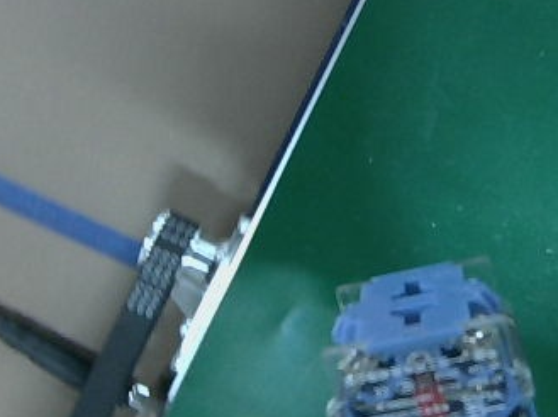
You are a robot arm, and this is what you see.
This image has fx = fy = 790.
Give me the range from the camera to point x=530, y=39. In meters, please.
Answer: 0.209 meters
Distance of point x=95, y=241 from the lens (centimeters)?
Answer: 29.6 centimeters
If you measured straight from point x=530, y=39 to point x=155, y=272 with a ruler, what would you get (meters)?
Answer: 0.133 meters
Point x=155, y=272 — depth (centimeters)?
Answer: 25.3 centimeters
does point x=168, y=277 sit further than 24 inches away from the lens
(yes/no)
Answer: No
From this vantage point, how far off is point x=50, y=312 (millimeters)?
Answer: 300 millimeters
